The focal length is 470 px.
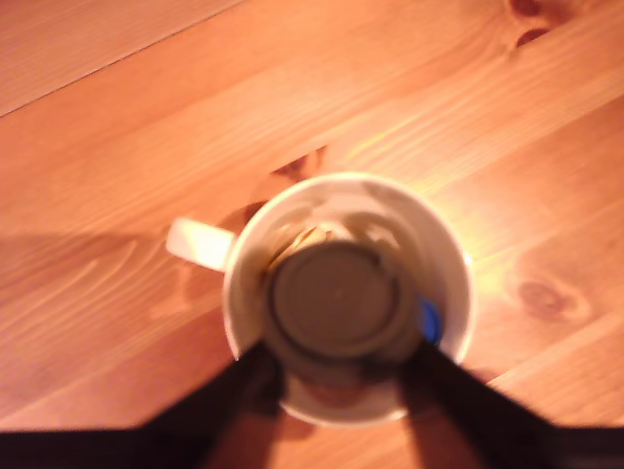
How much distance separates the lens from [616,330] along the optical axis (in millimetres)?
232

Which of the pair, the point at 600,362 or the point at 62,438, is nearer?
the point at 62,438

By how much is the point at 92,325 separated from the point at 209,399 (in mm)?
160

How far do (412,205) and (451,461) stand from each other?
90mm

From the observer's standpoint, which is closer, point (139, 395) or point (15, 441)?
point (15, 441)

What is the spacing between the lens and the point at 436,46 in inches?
9.47

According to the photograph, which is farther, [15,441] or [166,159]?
[166,159]

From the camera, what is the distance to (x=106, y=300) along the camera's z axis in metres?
0.225

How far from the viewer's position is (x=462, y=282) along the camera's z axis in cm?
15.5

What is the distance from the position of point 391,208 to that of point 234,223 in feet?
0.302

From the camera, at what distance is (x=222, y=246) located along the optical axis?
159 millimetres

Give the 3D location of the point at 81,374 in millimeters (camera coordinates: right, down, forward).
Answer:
(-107, 65, 222)

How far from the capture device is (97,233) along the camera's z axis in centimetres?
22.7

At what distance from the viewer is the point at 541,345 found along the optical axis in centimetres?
23.0

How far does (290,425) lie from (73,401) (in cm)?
10.0

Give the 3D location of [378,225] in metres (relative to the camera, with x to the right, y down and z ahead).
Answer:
(0.026, -0.003, 0.180)

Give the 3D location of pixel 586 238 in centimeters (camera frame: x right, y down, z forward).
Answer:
(13.8, 0.2, 23.5)

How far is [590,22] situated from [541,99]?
0.051 meters

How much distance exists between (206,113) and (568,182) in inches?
7.26

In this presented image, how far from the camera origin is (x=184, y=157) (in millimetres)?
232

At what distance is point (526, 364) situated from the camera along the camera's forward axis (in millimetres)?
229
